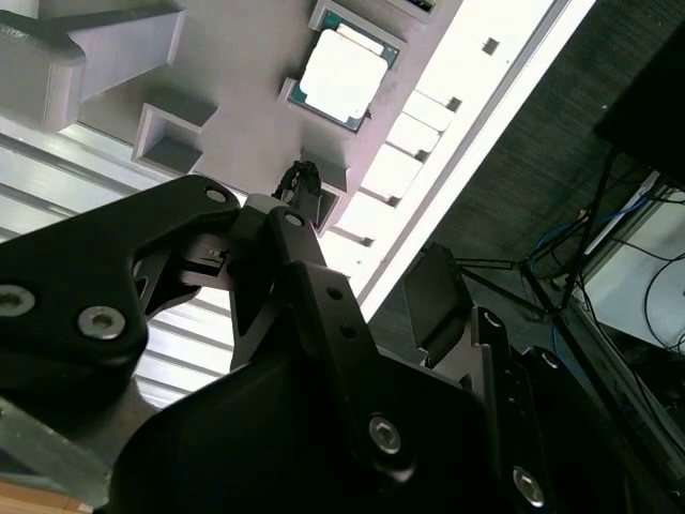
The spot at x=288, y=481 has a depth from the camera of 61 mm.
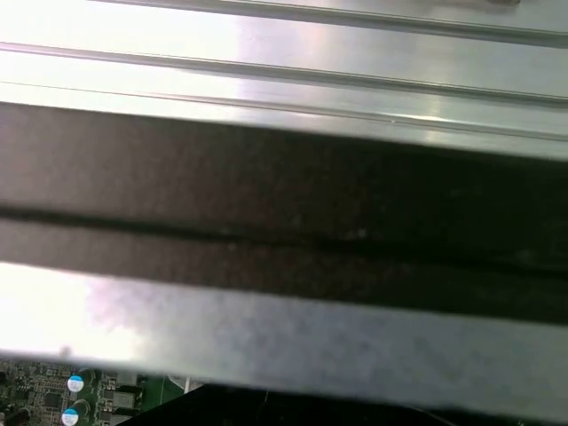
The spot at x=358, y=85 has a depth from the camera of 202 mm.
